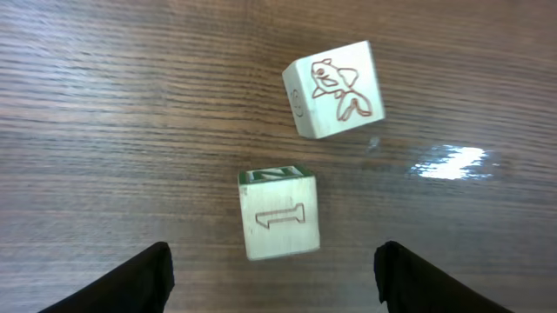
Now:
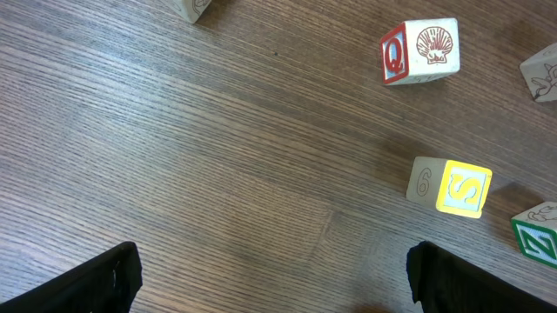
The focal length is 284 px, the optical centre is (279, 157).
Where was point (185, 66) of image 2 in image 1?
out of view
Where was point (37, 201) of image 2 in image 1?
out of view
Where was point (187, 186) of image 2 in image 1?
out of view
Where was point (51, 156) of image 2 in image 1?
out of view
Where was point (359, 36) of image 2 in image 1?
out of view
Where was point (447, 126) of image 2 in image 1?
out of view
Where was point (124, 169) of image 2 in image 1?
out of view
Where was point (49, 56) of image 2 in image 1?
out of view
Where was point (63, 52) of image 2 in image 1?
out of view
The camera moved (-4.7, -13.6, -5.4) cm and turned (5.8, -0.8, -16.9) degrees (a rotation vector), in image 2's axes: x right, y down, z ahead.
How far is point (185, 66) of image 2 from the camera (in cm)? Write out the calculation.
Same point in image 1: out of view, so can't triangulate
Depth by eye ≈ 17.0 cm
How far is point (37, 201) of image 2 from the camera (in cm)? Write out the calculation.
Same point in image 1: out of view, so can't triangulate
Depth by eye ≈ 16.5 cm
